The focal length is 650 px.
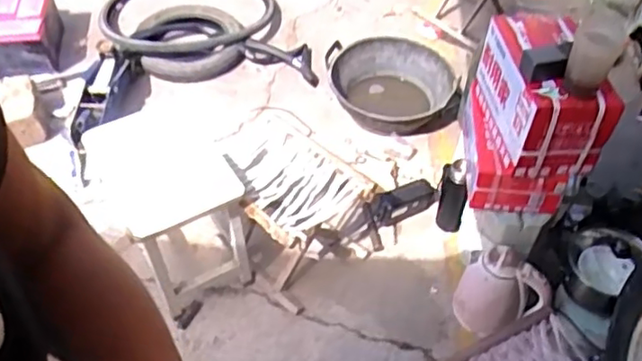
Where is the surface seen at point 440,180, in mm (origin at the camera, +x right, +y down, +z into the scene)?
(319, -1, 1725)

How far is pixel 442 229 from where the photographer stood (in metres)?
1.658

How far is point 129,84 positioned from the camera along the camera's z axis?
6.456 ft

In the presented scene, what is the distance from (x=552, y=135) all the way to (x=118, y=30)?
1422 millimetres

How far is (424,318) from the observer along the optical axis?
1497mm

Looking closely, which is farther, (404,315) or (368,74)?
(368,74)

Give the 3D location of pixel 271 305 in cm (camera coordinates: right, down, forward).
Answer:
(-11.4, 29.3, 152.2)

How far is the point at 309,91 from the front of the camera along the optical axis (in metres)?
2.016

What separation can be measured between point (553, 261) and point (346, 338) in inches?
21.19

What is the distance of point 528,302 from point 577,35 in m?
0.569

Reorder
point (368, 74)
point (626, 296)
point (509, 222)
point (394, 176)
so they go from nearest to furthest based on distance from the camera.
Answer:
point (626, 296) → point (509, 222) → point (394, 176) → point (368, 74)

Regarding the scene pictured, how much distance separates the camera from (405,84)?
6.599 feet

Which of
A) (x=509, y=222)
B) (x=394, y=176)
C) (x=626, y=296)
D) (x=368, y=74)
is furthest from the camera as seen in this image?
(x=368, y=74)

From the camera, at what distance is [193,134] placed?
1.943m

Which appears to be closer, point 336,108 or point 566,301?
point 566,301

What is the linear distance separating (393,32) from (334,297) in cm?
110.8

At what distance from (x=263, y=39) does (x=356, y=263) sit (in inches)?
36.82

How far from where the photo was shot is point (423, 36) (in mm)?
2245

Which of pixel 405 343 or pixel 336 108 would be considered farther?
pixel 336 108

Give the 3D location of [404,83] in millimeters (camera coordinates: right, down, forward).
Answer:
(258, -302, 2011)

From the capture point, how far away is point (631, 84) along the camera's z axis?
2103 mm

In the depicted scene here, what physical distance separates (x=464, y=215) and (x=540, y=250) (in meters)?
0.210

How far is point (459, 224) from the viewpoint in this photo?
166.1cm
